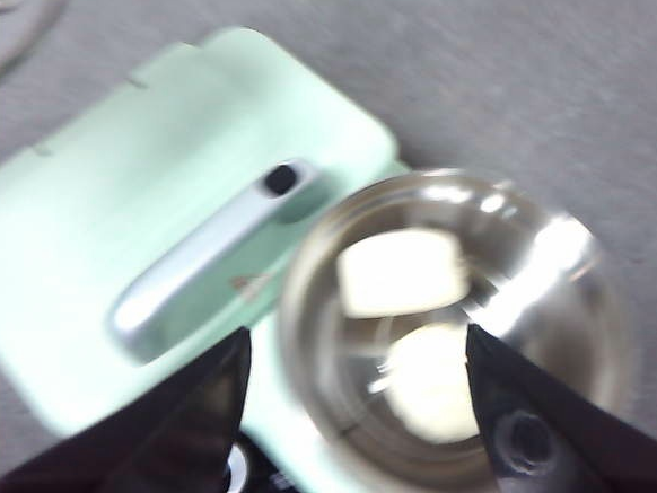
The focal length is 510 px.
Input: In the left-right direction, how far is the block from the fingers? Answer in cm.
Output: For the block: 2.0 cm right.
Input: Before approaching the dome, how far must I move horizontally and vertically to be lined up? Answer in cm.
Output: Slide 3.1 cm right and 7.9 cm down.
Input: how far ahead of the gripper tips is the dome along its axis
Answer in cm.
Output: Still 8.4 cm.
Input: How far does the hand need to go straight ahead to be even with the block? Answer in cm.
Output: 11.7 cm ahead.
